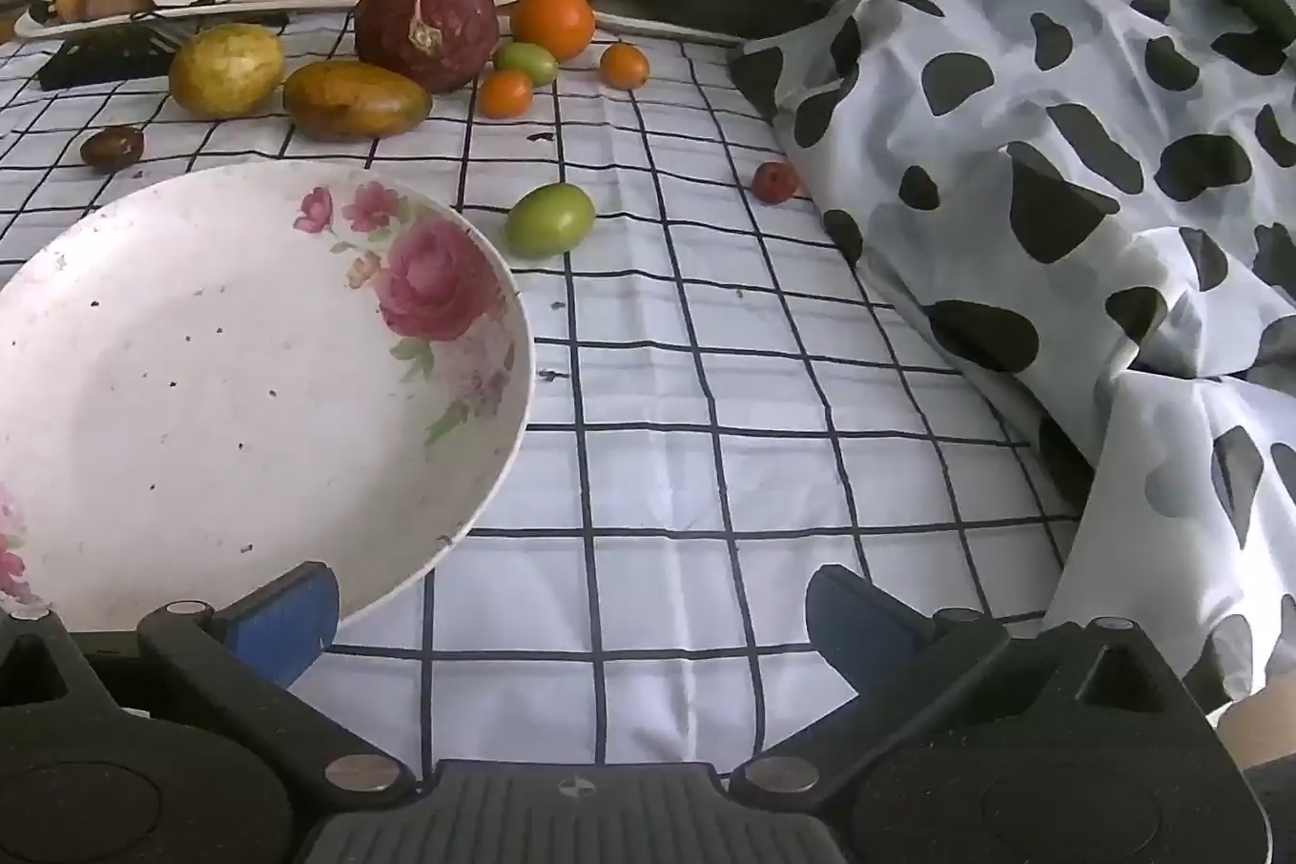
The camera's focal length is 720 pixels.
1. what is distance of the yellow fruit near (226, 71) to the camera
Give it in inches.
11.8 inches
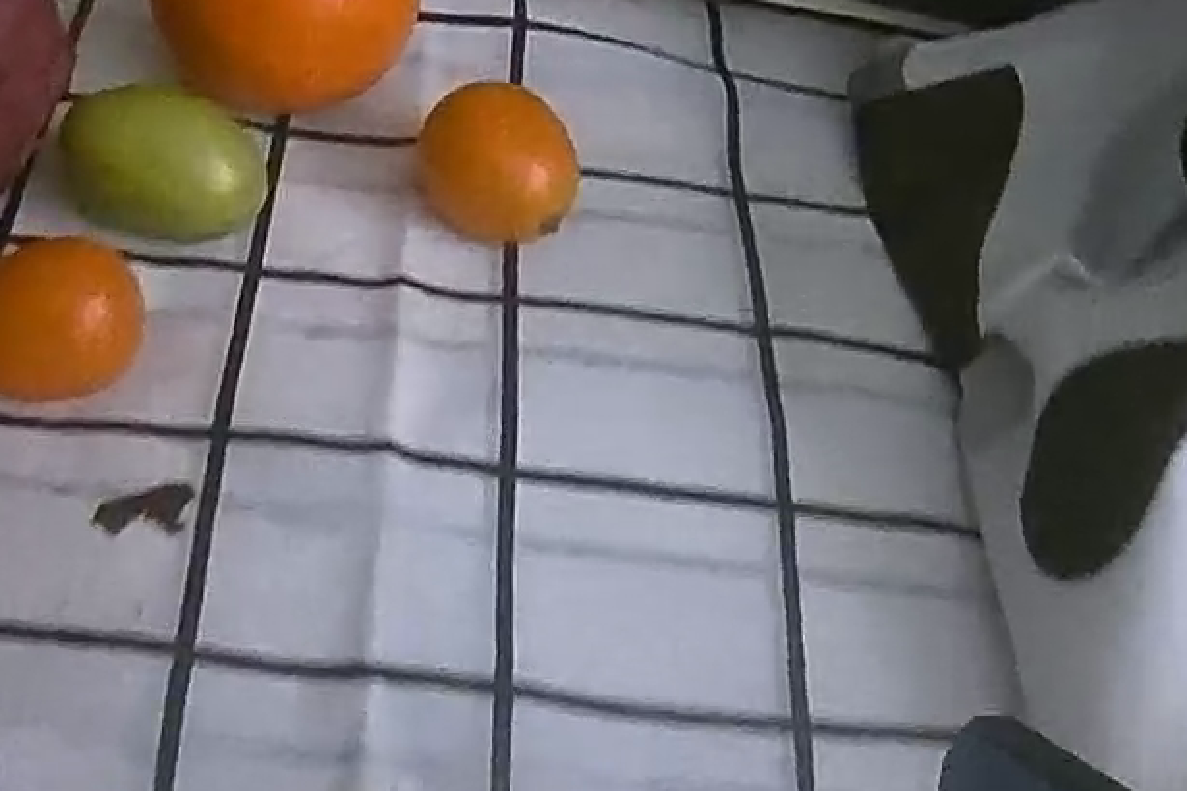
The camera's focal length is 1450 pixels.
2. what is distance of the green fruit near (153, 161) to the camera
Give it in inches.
9.5 inches
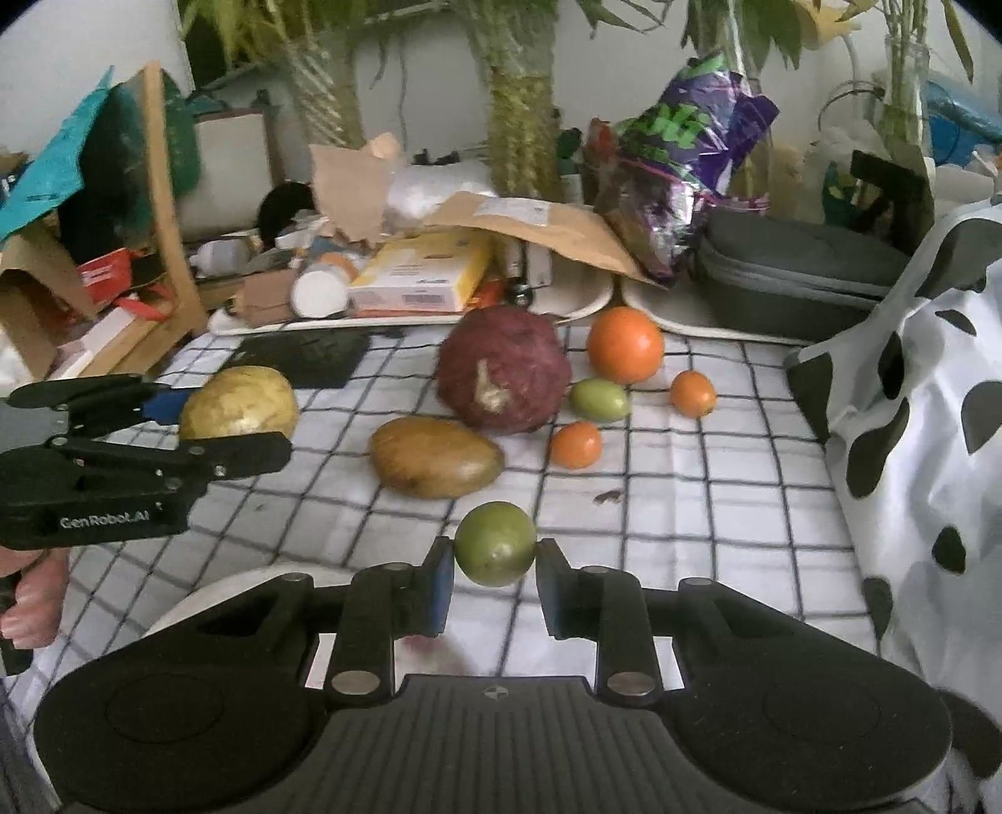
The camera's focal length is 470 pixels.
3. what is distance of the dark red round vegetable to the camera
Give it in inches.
9.6 inches
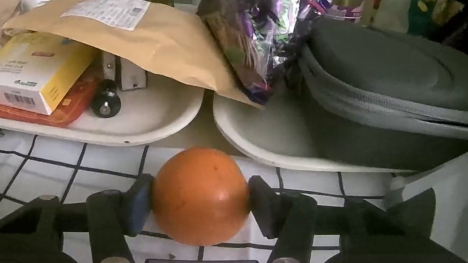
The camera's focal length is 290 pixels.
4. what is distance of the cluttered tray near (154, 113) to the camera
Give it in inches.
9.2 inches
